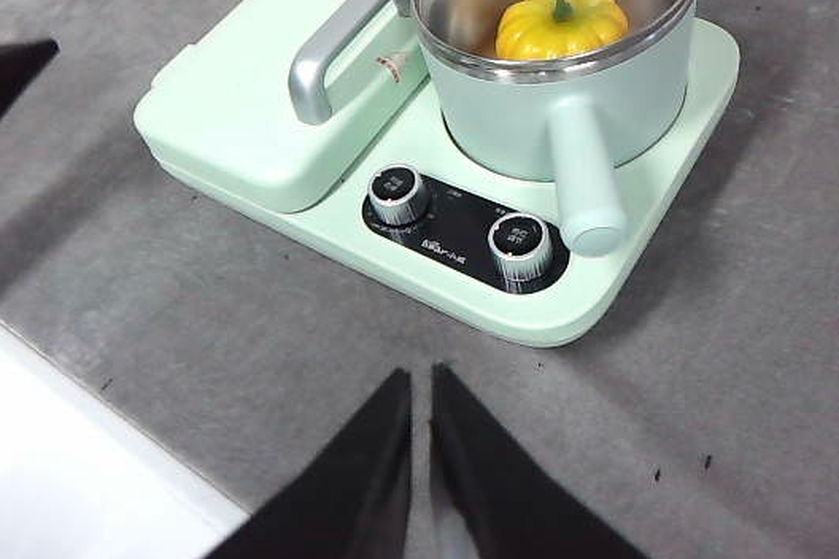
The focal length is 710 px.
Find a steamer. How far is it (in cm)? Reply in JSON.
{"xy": [564, 104], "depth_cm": 36.8}
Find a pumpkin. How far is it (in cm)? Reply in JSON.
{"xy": [563, 23], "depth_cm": 42.8}
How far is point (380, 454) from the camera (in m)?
0.090
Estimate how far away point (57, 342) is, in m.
0.508
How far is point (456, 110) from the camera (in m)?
0.414
